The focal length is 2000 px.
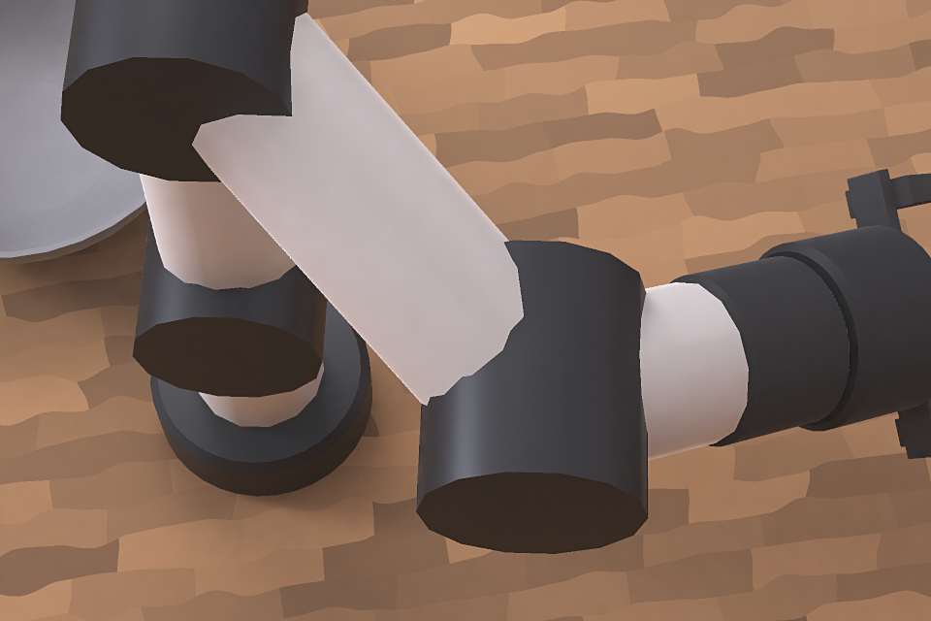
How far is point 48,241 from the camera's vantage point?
970 millimetres

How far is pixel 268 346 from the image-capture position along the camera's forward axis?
79.7cm

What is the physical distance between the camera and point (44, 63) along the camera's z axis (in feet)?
3.364

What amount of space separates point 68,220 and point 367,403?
18.4 cm

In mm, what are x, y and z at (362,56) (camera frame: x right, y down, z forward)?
(-53, -131, 1034)

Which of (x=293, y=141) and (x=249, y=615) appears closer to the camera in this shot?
(x=293, y=141)

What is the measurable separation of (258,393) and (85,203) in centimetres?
20.2

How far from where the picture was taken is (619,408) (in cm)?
65.3

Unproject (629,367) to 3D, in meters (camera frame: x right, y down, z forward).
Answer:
(0.055, 0.019, 0.665)

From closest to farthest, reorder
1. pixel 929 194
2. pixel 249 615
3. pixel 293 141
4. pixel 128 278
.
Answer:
pixel 293 141, pixel 929 194, pixel 249 615, pixel 128 278

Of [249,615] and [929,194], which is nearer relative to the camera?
[929,194]

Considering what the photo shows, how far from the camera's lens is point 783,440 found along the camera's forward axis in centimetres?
93.7

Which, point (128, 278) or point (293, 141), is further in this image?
point (128, 278)

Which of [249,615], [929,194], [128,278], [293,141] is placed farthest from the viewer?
[128,278]

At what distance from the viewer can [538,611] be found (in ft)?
2.953

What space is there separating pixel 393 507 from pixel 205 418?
3.78 inches

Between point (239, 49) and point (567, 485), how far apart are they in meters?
0.173

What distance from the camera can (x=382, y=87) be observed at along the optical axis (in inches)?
40.36

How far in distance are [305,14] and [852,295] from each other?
219 mm

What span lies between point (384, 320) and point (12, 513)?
33.5 centimetres

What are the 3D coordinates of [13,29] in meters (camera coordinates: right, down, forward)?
(-0.231, -0.144, 1.023)

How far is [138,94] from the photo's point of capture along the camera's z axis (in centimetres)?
63.3

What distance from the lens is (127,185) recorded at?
3.243 feet
